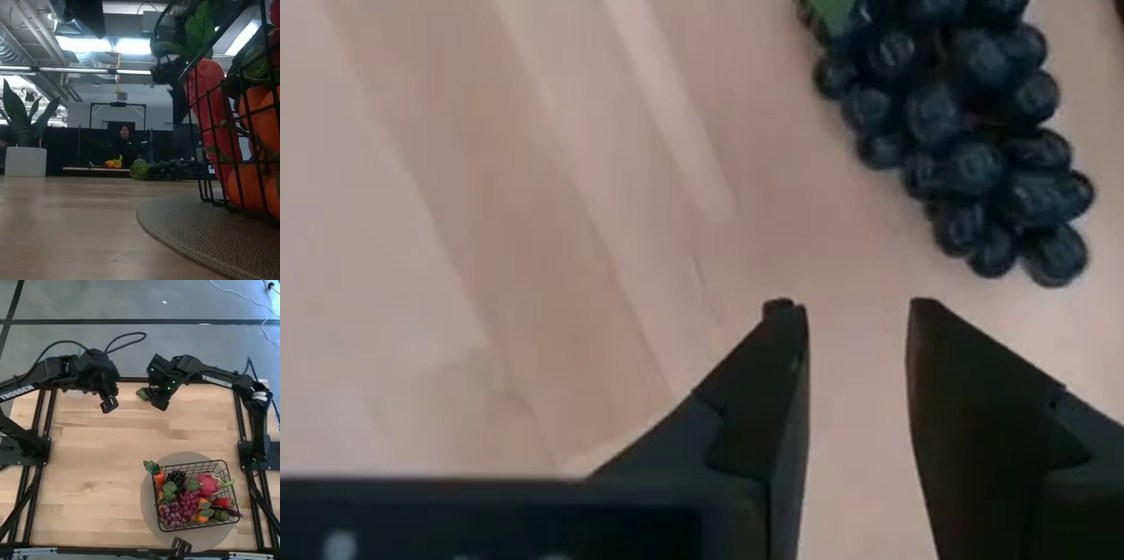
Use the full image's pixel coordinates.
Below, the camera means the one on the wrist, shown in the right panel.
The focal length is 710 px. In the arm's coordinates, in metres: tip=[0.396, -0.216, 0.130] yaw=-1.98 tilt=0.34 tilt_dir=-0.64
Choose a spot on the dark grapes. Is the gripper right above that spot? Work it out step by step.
Dark grapes: at (955, 105)
Going straight down, the gripper lands at: (773, 275)
Offset right in the image ~ 0.048 m
Offset up in the image ~ 0.051 m
Image right, in the arm's axes = (cos(yaw), sin(yaw)) = (cos(-1.98), sin(-1.98)) = (-0.398, -0.917)
Image up, in the arm's axes = (-sin(yaw), cos(yaw)) = (0.917, -0.398)
Move = offset right * image right + offset up * image up = 0.048 * (-0.398, -0.917) + 0.051 * (0.917, -0.398) = (0.028, -0.064) m
Goal = tip + move = (0.396, -0.216) + (0.028, -0.064) = (0.424, -0.280) m
Length of the move = sqrt(0.028**2 + (-0.064)**2) = 0.070 m
Lined up (within 0.02 m)? 0.070 >= 0.02, so no
